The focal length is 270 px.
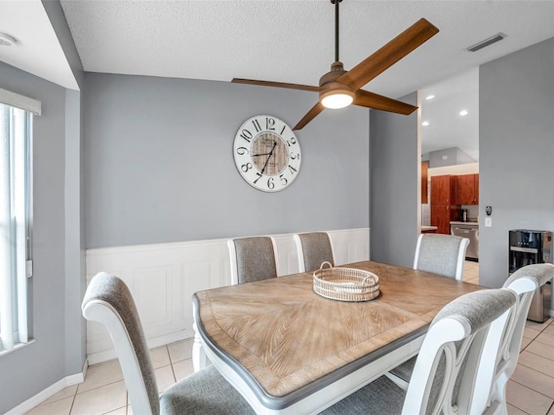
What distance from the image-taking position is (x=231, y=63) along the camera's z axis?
2636 mm

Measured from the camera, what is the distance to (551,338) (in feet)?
7.89

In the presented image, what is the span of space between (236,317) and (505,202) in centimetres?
334

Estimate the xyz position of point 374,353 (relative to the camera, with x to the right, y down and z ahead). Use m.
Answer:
(0.36, 0.54, 0.98)

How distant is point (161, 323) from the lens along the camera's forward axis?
265cm

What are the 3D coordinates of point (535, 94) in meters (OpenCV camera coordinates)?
(2.76, -1.21, 2.75)

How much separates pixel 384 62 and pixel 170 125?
2.08 meters

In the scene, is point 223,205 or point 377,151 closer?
point 223,205

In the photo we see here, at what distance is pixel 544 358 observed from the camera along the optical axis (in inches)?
83.7

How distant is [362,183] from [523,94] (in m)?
2.00

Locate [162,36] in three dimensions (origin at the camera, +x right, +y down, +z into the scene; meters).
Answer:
(-0.90, -1.35, 2.18)

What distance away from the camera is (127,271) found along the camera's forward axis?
2521mm

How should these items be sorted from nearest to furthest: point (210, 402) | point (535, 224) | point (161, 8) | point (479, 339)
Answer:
point (479, 339), point (210, 402), point (161, 8), point (535, 224)

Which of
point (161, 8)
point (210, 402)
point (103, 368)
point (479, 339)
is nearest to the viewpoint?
point (479, 339)

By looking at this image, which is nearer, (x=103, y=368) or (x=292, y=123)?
(x=103, y=368)

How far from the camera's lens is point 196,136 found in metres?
2.82

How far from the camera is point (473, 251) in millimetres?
5597

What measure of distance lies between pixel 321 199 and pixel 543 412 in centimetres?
260

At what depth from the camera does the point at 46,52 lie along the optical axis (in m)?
1.67

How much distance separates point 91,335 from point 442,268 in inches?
117

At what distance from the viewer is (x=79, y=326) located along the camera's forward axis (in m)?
2.16

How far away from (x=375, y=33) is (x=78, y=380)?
3.65 meters

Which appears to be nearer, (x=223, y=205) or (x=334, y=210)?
(x=223, y=205)
